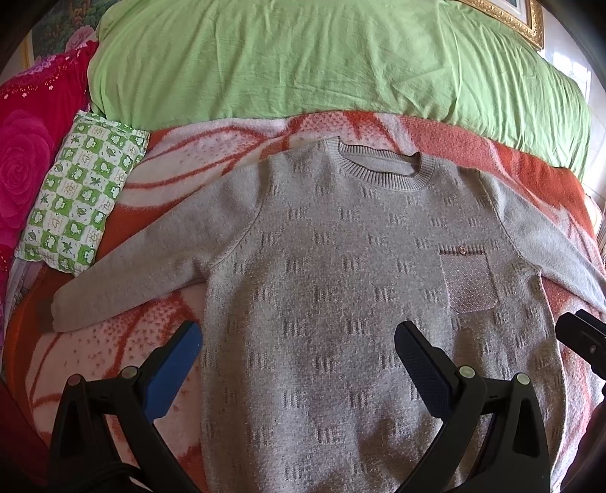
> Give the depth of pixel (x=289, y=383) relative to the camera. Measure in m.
Roughly 0.216 meters.
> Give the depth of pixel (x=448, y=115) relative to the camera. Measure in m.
Roughly 0.336 meters.
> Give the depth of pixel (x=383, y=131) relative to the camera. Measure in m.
Roughly 0.396 meters.
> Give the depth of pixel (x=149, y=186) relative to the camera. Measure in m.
Roughly 0.402 meters.
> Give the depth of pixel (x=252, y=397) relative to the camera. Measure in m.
Roughly 0.205 meters.
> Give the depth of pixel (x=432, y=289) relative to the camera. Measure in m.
Roughly 0.262 meters.
